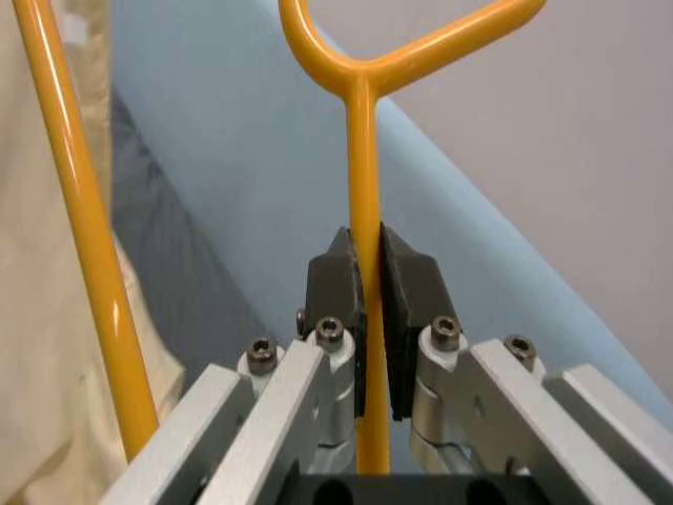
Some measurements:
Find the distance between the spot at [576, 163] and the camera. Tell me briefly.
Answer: The camera is 21.1 in from the spot at [576, 163].
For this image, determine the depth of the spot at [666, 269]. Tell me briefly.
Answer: Maybe 19.5 in.
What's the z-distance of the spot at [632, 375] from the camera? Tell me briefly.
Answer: Approximately 17.0 in.
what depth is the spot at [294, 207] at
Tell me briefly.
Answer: Depth: 24.5 in.
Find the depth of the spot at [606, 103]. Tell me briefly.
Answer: 20.1 in from the camera.
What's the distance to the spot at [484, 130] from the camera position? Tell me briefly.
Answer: About 23.5 in from the camera.
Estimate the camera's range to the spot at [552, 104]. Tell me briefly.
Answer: That's 21.4 in.
